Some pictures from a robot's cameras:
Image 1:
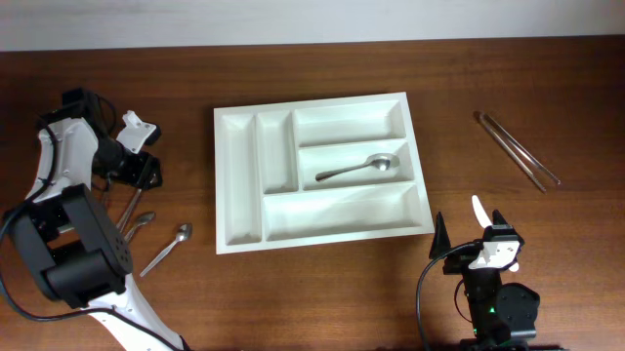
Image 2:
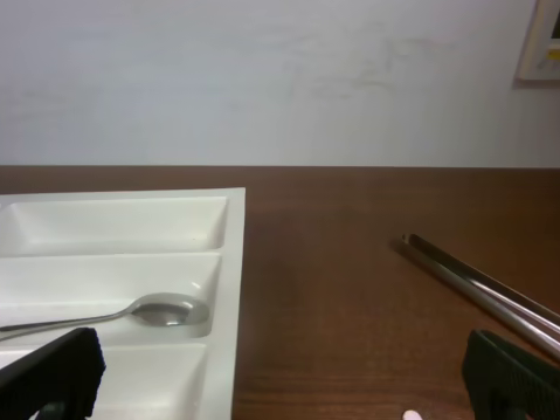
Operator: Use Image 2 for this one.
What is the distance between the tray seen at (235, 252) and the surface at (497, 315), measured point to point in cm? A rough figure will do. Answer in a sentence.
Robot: It's about 24 cm.
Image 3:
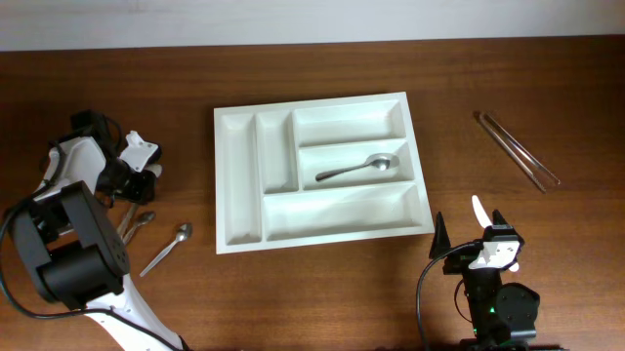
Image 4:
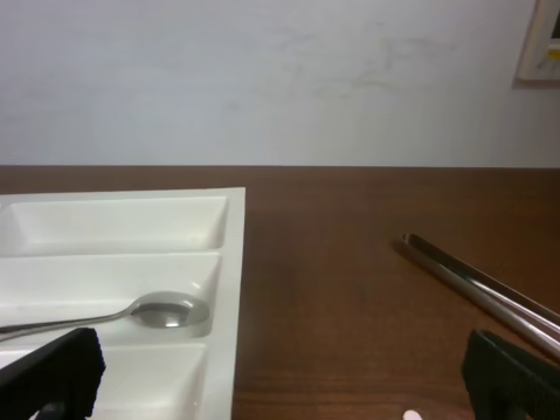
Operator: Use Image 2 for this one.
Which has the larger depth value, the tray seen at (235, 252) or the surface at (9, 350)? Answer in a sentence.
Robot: The tray seen at (235, 252) is farther.
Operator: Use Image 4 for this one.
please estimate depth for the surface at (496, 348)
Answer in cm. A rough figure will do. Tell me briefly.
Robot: 8 cm.
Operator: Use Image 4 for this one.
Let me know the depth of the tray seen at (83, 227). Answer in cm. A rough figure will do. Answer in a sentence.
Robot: The tray seen at (83, 227) sits about 43 cm away.
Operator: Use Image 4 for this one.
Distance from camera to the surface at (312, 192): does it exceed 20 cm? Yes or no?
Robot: yes
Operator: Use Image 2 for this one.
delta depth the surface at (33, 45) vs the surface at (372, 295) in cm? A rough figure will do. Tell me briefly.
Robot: 18 cm farther.
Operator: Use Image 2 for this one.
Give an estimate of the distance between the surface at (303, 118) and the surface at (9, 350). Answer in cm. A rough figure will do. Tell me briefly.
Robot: Looks like 47 cm.
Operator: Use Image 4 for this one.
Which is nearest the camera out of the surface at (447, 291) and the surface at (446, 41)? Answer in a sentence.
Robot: I'd say the surface at (447, 291).
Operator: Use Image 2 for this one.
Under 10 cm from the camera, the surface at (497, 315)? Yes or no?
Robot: no
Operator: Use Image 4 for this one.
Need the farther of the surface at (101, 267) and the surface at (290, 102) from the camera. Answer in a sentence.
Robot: My answer is the surface at (290, 102).
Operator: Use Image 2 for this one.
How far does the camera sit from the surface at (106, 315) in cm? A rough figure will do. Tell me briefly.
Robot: Roughly 33 cm from the viewpoint.
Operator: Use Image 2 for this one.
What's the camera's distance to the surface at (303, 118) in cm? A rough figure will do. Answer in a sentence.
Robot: It's 59 cm away.
